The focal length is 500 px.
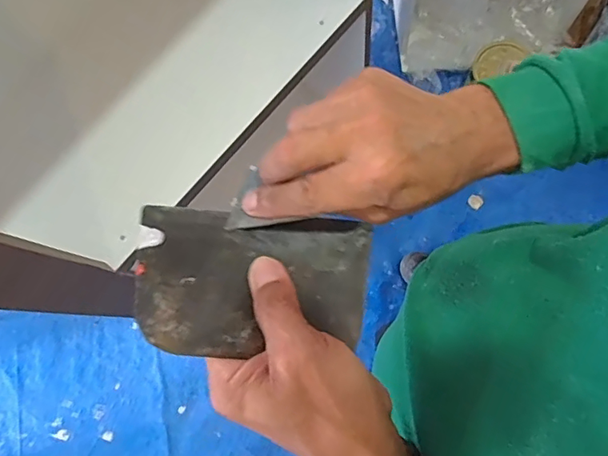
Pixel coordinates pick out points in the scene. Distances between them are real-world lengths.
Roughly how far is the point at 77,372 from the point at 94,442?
199 millimetres

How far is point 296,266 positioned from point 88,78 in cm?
90.4

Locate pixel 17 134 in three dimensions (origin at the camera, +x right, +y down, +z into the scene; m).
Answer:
(-0.531, -0.173, 0.970)

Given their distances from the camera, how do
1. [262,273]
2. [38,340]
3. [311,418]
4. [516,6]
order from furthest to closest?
1. [38,340]
2. [516,6]
3. [262,273]
4. [311,418]

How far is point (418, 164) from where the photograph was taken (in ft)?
0.916

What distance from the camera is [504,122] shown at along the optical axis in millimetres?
308

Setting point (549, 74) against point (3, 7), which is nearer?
point (549, 74)

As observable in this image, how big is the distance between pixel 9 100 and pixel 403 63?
1037 millimetres

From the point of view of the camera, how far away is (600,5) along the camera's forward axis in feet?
4.540

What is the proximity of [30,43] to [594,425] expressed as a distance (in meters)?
1.061

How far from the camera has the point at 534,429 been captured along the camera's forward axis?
0.794 ft

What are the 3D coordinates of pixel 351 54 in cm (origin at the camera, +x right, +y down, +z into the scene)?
(14.6, -52.9, 153.0)

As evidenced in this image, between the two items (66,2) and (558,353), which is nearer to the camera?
(558,353)

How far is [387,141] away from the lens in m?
0.272

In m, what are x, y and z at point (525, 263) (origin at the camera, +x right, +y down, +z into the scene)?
(0.150, 0.024, 0.334)

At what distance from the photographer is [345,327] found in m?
0.297

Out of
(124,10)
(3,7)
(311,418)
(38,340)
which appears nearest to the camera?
(311,418)

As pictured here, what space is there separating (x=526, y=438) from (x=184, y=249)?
0.702 feet

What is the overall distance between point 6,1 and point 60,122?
0.223 meters

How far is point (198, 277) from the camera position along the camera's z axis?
0.298 metres

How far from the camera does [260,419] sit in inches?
10.13

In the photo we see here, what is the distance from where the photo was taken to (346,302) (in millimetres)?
306

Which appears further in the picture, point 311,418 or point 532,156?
point 532,156
